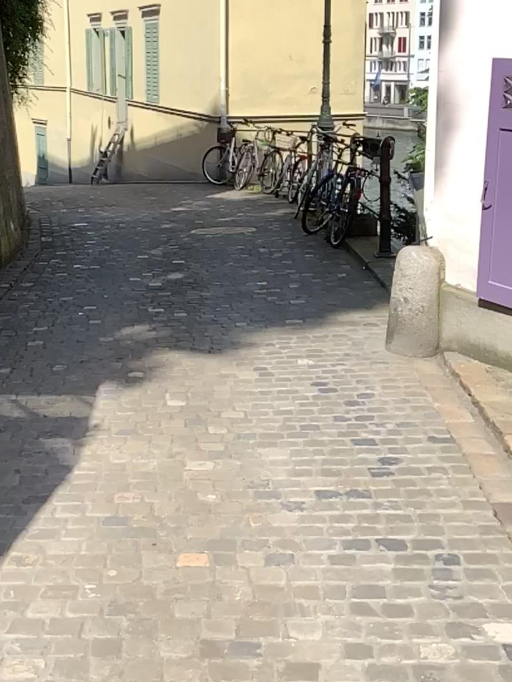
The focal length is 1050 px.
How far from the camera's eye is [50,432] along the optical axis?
438 cm

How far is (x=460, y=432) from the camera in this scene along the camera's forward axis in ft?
14.3

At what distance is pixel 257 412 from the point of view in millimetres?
4698

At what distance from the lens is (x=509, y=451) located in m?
4.12

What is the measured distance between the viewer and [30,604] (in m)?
2.94

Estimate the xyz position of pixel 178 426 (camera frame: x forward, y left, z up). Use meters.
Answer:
(4.48, 0.33, -0.36)

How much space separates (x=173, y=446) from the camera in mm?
4236

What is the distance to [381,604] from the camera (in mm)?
2976

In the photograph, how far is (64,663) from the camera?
2647 millimetres

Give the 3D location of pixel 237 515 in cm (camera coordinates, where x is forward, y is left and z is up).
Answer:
(357, 6, -58)

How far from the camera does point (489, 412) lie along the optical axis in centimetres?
458

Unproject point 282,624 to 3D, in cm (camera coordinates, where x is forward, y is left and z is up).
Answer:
(286, -7, -74)
